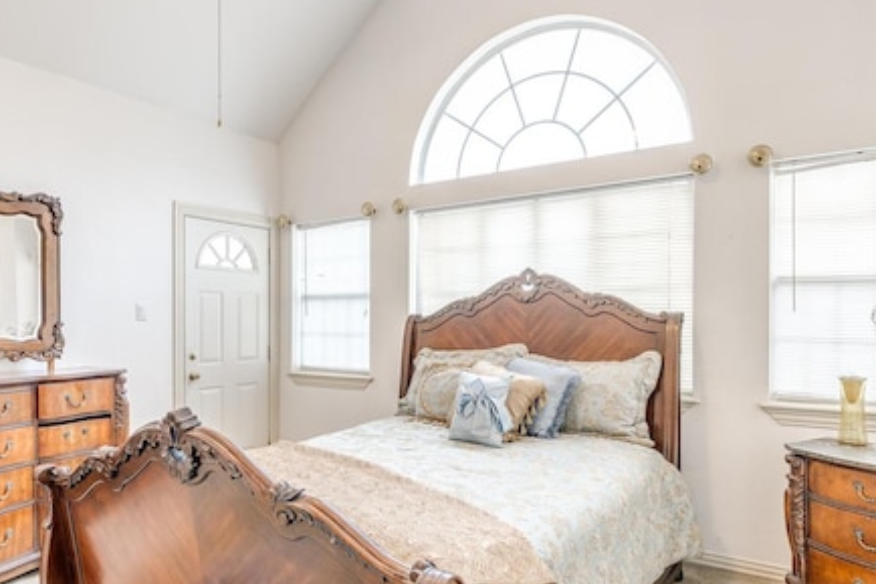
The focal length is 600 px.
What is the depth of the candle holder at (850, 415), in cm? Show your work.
Edges: (852, 375), (852, 445)
Real span ≈ 30.6 cm
Span in the image = 445 − 375 = 70 px
Distance = focal length × real span ÷ span in the image = 600 × 30.6 ÷ 70 = 262.3 cm
